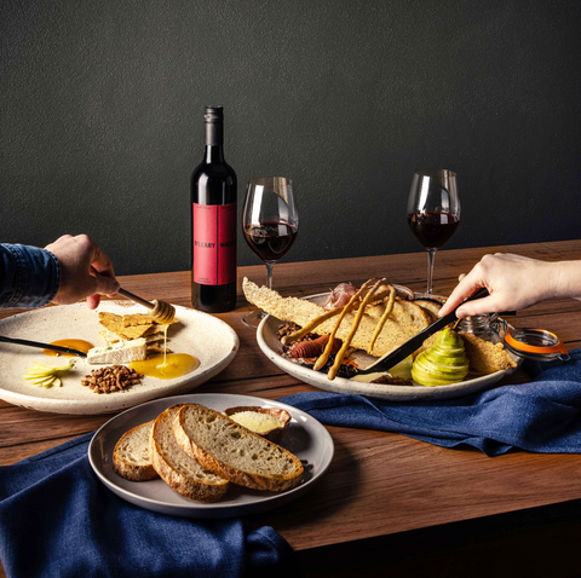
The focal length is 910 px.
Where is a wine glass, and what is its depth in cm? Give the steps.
Location: (269, 225)
Edge pixels: (256, 327), (274, 177)
Span in pixels = √((274 - 256)² + (327 - 177)²) = 151 px
Physical span ≈ 21.6 cm
Depth = focal length × physical span / span in pixels = 910 × 21.6 / 151 = 130.2 cm
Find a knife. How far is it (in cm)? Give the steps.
Location: (416, 340)
Edge pixels: (357, 374), (487, 290)
Span in pixels = √((487 - 357)² + (374 - 290)²) = 155 px
Physical span ≈ 18.9 cm
Depth = focal length × physical span / span in pixels = 910 × 18.9 / 155 = 111.0 cm
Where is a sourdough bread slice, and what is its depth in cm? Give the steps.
Location: (235, 450)
Edge pixels: (176, 420), (298, 483)
Span in pixels = √((298 - 176)² + (483 - 420)²) = 137 px
Physical span ≈ 14.3 cm
Depth = focal length × physical span / span in pixels = 910 × 14.3 / 137 = 95.0 cm
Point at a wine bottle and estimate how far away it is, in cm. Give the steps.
Location: (213, 223)
Edge pixels: (213, 107), (213, 312)
Span in pixels = 312 - 107 = 205 px
Physical span ≈ 29.5 cm
Depth = focal length × physical span / span in pixels = 910 × 29.5 / 205 = 131.0 cm
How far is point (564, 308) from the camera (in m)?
1.43
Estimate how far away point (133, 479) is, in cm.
93.7
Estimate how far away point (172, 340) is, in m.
1.26
